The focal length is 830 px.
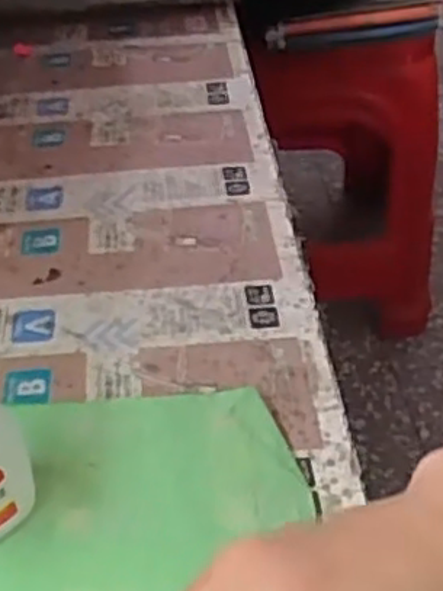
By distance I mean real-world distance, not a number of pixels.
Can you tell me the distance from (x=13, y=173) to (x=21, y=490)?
0.22m

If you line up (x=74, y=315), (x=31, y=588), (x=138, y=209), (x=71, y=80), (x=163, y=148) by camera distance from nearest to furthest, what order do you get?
(x=31, y=588)
(x=74, y=315)
(x=138, y=209)
(x=163, y=148)
(x=71, y=80)

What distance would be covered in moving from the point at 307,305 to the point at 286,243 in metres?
0.05

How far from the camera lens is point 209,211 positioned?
17.45 inches

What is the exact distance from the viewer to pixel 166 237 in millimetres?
431

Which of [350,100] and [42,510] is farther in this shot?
[350,100]

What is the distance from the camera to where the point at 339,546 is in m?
0.21

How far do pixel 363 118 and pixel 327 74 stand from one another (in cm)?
11.2

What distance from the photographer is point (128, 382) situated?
36.1cm

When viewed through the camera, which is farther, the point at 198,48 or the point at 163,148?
the point at 198,48

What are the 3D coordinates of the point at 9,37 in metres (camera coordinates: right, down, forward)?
(-0.163, -0.199, 0.614)

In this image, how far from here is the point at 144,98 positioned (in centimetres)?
53.2

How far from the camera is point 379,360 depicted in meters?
1.40

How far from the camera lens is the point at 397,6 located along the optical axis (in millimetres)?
1067

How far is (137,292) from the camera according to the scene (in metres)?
0.40

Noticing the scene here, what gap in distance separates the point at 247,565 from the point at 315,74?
0.96 meters

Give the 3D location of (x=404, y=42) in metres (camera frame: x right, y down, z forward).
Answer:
(0.238, -0.328, 1.077)

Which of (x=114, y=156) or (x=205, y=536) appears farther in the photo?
(x=114, y=156)

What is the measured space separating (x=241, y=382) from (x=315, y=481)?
0.174 feet

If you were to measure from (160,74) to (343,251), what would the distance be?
2.581 ft

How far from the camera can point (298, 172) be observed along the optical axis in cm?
175.2

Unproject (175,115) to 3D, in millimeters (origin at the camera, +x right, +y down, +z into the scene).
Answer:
(-29, -113, 516)

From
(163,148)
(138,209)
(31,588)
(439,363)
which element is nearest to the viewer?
(31,588)
